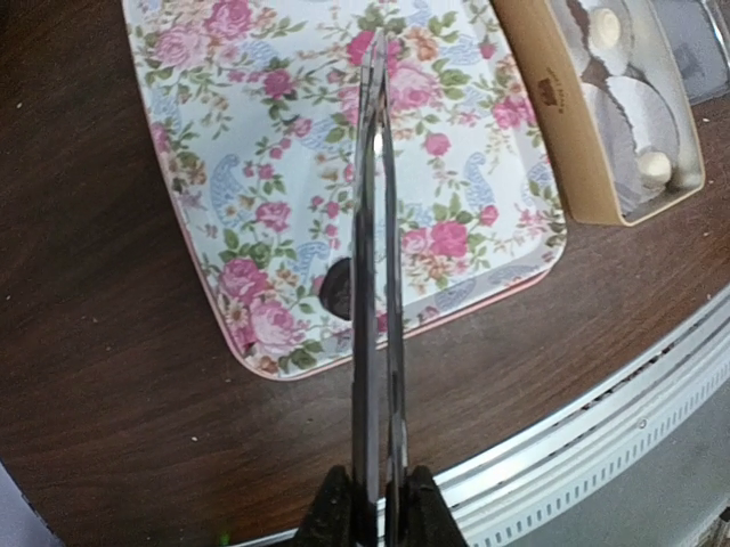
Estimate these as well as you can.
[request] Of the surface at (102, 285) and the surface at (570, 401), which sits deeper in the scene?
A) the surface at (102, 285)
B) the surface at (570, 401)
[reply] B) the surface at (570, 401)
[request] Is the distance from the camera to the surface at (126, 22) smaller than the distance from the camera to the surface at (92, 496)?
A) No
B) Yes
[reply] B) Yes
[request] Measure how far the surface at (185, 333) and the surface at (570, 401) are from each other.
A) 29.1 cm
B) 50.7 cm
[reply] A) 29.1 cm
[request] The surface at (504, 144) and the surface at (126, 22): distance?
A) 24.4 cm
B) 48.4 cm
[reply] A) 24.4 cm
